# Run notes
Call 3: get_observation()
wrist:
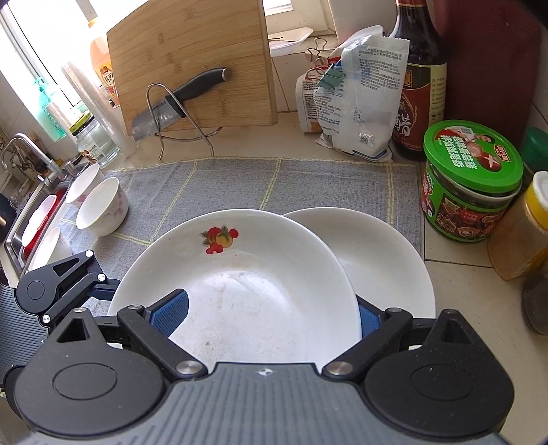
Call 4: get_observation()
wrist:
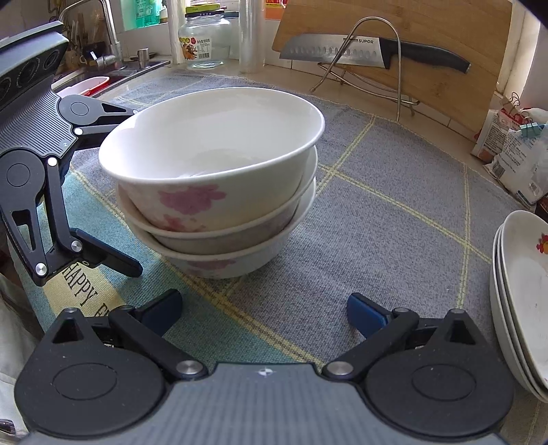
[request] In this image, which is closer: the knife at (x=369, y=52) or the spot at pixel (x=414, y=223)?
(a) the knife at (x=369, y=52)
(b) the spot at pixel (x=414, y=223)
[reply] (b)
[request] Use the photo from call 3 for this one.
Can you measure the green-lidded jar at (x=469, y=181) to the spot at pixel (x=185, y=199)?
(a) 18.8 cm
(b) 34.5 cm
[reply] (b)
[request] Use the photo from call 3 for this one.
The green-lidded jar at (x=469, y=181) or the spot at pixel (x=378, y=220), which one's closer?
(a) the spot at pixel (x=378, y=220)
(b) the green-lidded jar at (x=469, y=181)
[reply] (b)
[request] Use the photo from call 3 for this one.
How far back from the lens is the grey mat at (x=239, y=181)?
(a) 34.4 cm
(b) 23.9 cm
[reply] (a)
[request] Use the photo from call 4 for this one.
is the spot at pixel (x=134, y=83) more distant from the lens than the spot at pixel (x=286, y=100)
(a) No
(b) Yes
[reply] (b)
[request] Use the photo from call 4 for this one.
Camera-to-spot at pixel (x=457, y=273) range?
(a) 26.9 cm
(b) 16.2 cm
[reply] (b)
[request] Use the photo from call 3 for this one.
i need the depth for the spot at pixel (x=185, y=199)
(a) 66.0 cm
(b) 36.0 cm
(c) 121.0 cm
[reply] (b)
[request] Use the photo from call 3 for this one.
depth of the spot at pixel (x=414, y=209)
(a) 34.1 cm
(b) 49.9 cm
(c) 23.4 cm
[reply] (c)
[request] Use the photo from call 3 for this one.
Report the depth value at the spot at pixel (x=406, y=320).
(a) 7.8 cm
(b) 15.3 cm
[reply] (a)
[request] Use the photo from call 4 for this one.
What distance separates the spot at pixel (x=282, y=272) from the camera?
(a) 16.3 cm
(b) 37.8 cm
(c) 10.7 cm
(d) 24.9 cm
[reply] (a)
